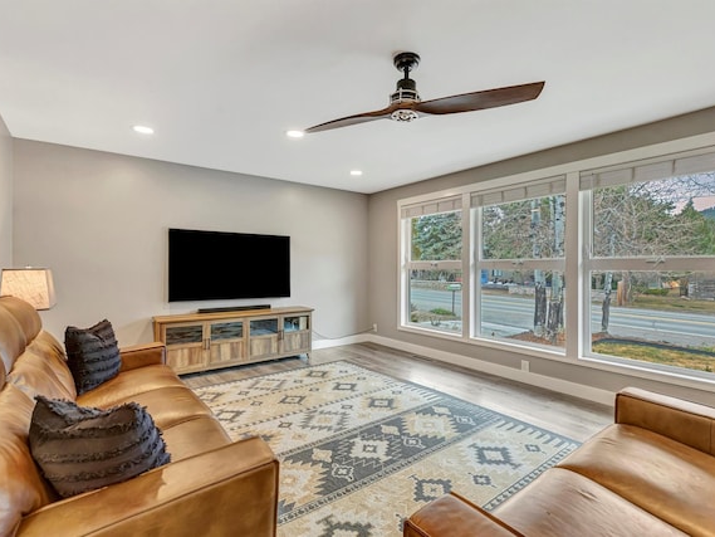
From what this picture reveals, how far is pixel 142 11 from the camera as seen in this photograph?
172 cm

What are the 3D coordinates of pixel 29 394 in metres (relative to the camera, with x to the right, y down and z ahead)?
(-1.28, 0.49, 1.49)

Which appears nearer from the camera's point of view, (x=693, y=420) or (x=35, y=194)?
(x=693, y=420)

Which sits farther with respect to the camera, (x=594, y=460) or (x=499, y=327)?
(x=499, y=327)

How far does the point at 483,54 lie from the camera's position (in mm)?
1986

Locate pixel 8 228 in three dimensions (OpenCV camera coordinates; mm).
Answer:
(-2972, -341, 3259)

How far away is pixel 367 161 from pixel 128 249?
268 cm

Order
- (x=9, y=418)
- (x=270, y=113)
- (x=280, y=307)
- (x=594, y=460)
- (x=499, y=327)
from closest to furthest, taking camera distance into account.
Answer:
(x=9, y=418) → (x=594, y=460) → (x=270, y=113) → (x=499, y=327) → (x=280, y=307)

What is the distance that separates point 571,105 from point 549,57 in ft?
2.37

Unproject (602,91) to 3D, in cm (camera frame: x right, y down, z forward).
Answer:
(160, -115, 234)

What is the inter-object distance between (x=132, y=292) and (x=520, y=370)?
162 inches

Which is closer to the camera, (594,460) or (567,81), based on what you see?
(594,460)

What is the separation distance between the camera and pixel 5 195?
314 centimetres

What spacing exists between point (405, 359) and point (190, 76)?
3695 millimetres

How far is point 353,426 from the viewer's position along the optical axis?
2709mm

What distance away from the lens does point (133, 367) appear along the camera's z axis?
2.66 meters

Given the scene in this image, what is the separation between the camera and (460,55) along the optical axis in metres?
2.00

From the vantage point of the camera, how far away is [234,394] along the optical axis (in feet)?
11.2

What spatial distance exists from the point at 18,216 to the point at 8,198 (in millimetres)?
251

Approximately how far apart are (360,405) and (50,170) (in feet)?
11.8

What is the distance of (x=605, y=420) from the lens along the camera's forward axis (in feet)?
8.98

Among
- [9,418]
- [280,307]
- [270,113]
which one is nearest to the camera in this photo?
[9,418]

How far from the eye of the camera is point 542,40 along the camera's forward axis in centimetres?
185
